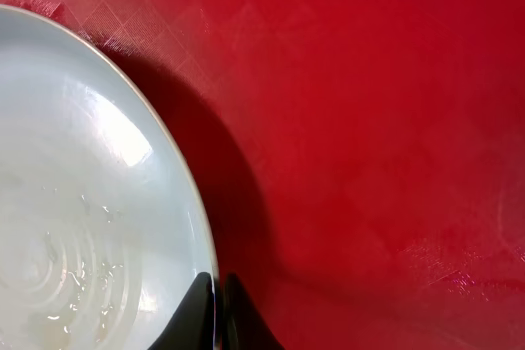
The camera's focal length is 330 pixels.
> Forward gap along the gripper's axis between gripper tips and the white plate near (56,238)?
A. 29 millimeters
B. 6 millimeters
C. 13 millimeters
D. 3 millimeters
A
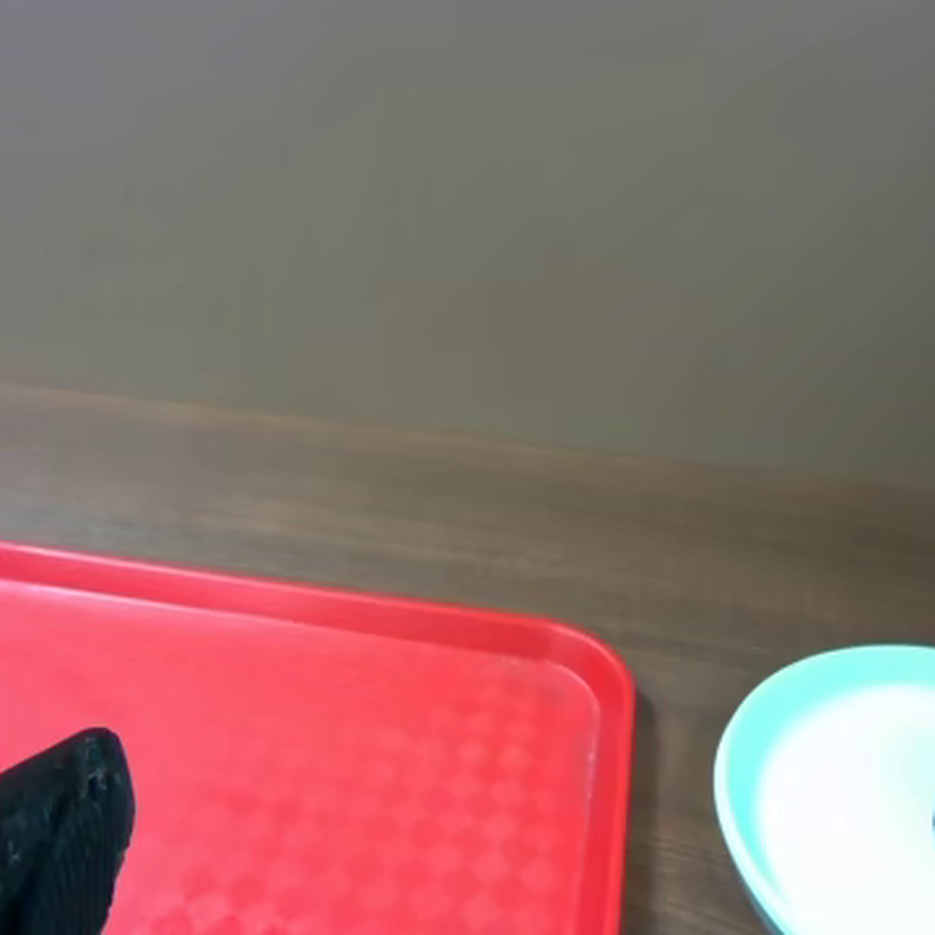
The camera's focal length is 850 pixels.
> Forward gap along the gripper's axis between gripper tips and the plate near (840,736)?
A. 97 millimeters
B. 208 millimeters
B
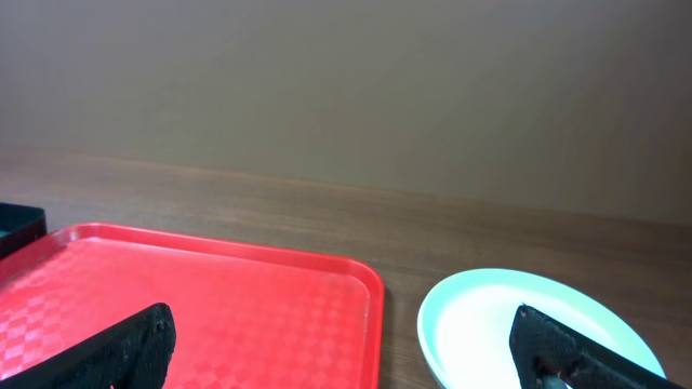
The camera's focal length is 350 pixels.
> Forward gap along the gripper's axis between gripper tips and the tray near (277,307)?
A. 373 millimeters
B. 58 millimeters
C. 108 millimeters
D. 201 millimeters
D
